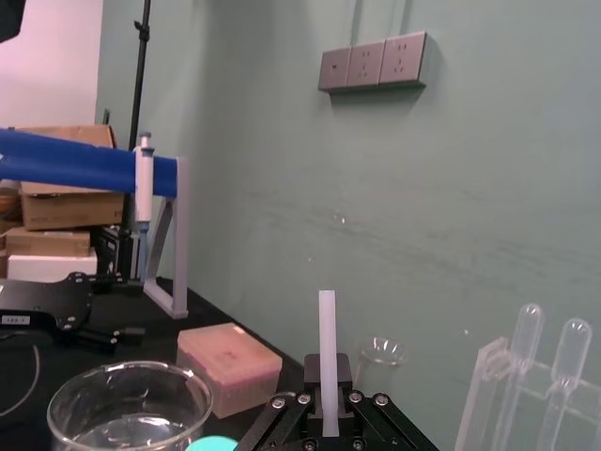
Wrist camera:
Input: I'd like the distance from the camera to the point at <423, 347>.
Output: 70.6 cm
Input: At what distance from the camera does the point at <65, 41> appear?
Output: 224.9 cm
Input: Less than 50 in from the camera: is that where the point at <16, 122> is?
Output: no
